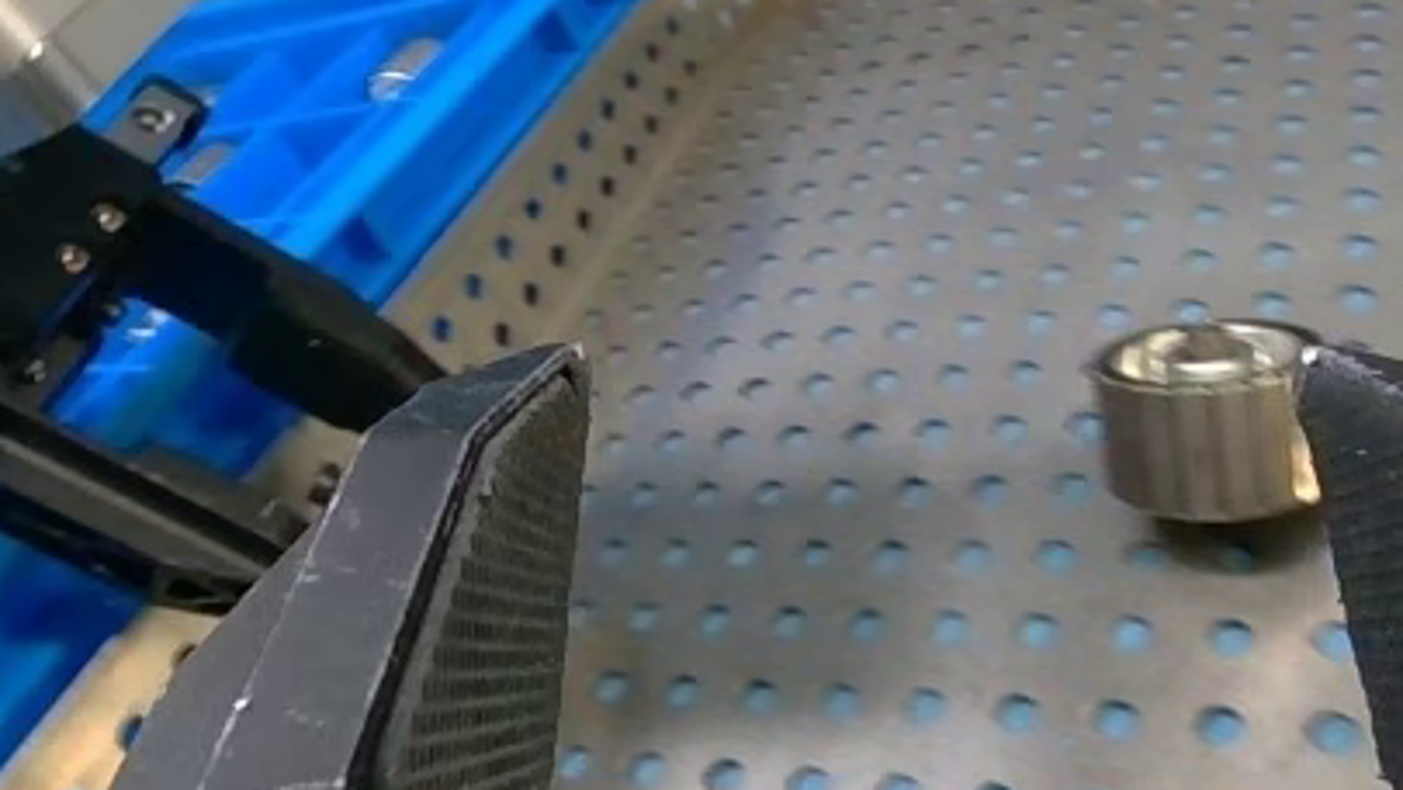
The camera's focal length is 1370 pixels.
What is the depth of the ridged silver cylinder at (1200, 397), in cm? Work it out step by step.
Physical size ≈ 3.0 cm
Opposite edges: (1194, 327), (1211, 521)
Size in the image = √((1211 - 1194)² + (521 - 327)²) = 195 px
Depth = focal length · physical size / size in the image = 1370 · 3.0 / 195 = 21.1 cm
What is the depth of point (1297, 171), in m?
0.273
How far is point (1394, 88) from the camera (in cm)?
28.2
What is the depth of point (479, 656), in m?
0.072
